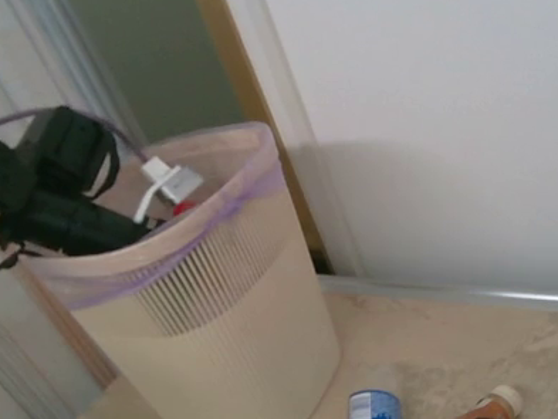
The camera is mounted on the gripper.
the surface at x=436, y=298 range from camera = 73.4 centimeters
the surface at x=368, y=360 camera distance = 68.3 centimeters
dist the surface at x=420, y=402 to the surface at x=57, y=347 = 56.5 centimeters
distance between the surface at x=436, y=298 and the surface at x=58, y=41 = 67.1 centimeters
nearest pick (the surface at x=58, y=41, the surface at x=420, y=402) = the surface at x=420, y=402
